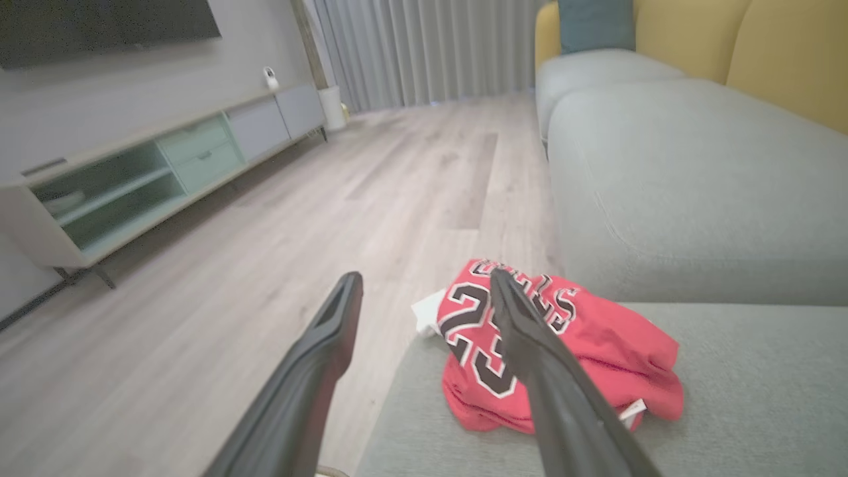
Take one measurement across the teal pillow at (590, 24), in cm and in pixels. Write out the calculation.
Real span ≈ 43.8 cm
Edge pixels: (560, 26), (632, 23)
Span in the image = √((632 - 560)² + (26 - 23)²) = 72 px
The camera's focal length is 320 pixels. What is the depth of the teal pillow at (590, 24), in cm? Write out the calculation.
Depth = focal length · real span / span in the image = 320 · 43.8 / 72 = 194.7 cm
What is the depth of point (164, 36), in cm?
172.4
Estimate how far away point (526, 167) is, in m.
1.600
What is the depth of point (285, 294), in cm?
108.6
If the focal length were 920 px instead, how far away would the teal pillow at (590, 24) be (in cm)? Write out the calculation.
Depth = focal length · real span / span in the image = 920 · 43.8 / 72 = 559.7 cm
